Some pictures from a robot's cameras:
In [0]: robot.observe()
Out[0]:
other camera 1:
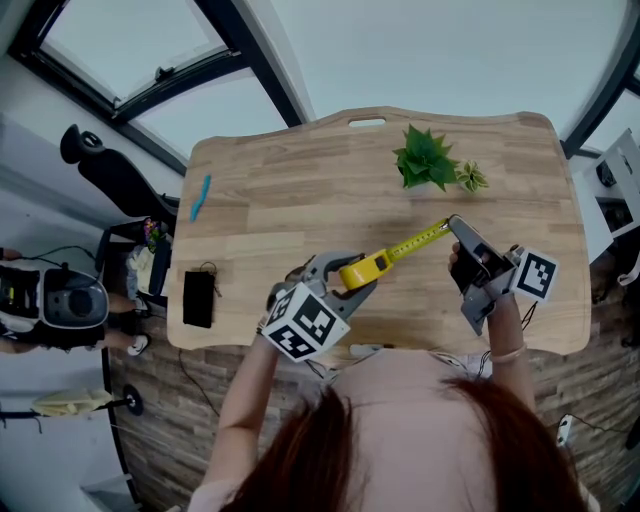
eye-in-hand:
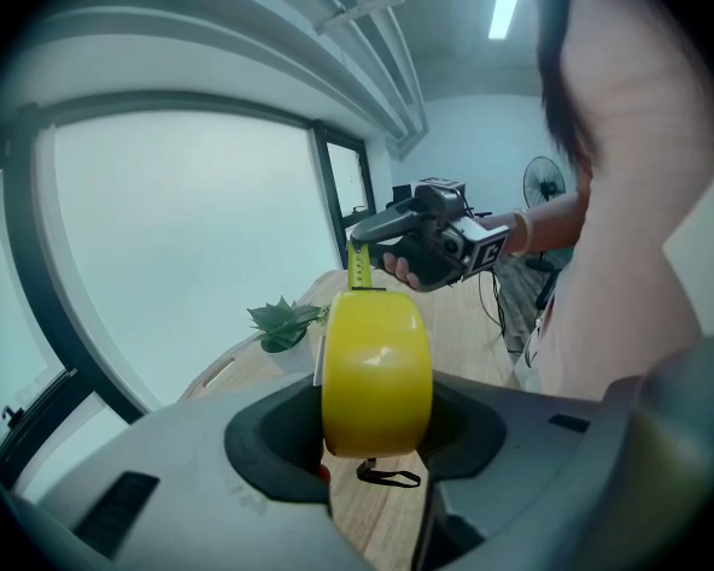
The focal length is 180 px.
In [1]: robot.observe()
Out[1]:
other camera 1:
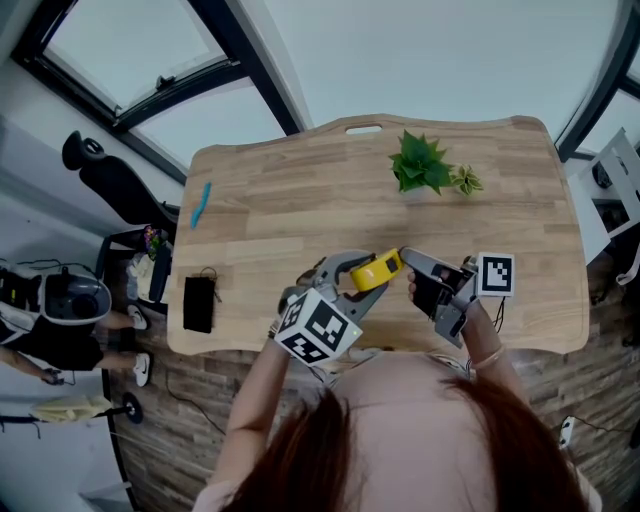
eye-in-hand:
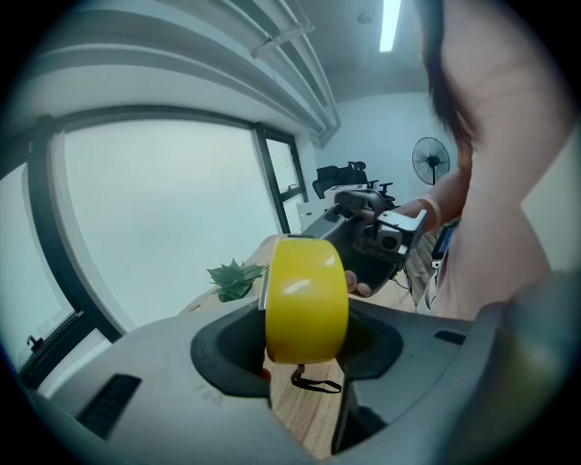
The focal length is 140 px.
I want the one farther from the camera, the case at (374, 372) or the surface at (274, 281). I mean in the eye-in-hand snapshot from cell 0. The surface at (274, 281)
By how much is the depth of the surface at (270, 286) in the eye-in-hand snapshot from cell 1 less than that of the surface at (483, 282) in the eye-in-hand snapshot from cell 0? 0.501 m
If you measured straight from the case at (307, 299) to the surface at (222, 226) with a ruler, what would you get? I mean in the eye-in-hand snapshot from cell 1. 1.044 m
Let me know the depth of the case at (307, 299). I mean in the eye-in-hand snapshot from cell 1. 0.065 m
